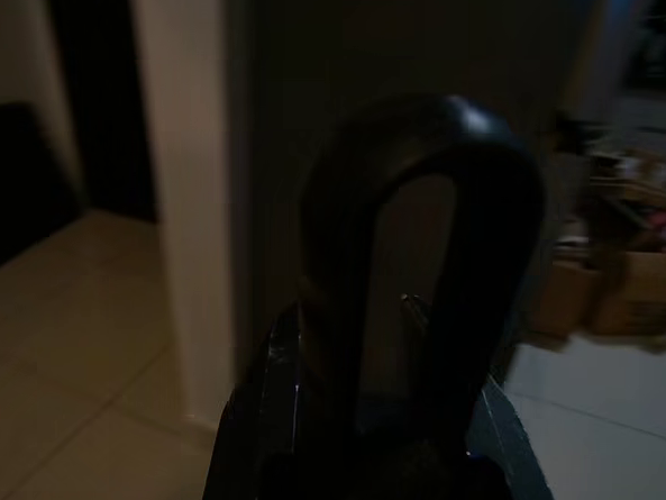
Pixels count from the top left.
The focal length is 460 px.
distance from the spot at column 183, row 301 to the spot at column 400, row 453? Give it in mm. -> 956 millimetres
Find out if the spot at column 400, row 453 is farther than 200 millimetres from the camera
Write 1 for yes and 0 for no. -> 0
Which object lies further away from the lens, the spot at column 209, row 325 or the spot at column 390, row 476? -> The spot at column 209, row 325
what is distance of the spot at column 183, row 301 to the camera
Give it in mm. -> 965 millimetres
